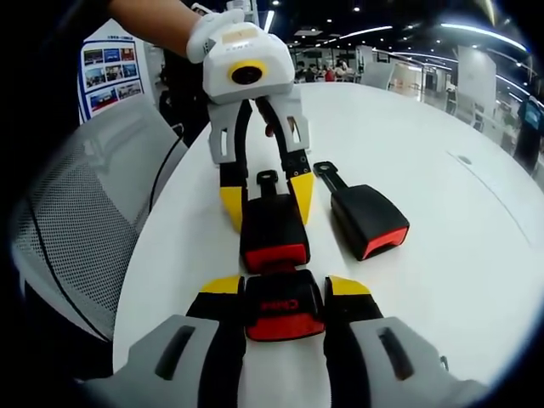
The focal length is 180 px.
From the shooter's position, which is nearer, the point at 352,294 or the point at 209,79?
the point at 352,294

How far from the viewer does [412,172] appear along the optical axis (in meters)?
0.219

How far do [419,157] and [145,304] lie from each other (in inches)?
17.91

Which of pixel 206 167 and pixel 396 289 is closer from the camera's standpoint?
pixel 396 289

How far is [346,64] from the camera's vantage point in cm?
440.3

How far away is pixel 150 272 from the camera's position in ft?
0.492

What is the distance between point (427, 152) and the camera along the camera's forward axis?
26.3 cm

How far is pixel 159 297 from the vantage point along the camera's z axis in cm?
12.7

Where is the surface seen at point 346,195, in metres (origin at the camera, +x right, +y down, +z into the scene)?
(0.065, -0.004, 0.162)

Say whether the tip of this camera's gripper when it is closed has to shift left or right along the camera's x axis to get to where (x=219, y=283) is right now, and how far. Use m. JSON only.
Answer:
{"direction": "left", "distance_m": 0.038}

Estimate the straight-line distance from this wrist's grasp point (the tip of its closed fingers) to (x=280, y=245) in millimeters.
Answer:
29

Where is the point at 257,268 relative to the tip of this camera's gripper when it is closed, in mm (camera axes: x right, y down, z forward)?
(-19, -10, 4)

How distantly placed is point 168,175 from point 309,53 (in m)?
6.616

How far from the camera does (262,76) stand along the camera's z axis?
0.109m

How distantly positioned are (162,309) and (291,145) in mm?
198

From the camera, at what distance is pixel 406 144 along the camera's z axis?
29.4 cm

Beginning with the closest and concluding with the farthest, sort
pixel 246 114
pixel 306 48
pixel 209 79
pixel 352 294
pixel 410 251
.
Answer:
pixel 352 294, pixel 209 79, pixel 410 251, pixel 246 114, pixel 306 48

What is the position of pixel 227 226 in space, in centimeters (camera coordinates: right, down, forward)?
(-5.5, 2.9, 19.1)

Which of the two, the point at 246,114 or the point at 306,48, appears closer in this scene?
the point at 246,114

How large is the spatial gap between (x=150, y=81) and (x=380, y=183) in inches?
121.82

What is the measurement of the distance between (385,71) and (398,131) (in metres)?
1.333

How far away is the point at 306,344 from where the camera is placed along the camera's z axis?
0.093 m

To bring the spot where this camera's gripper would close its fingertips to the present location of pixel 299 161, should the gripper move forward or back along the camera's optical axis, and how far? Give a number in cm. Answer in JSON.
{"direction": "forward", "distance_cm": 3.9}

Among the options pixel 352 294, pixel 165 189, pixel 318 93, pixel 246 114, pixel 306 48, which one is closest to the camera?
pixel 352 294

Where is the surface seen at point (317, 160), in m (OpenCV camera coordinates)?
(0.062, -0.062, 0.273)

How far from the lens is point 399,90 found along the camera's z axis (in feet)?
12.573
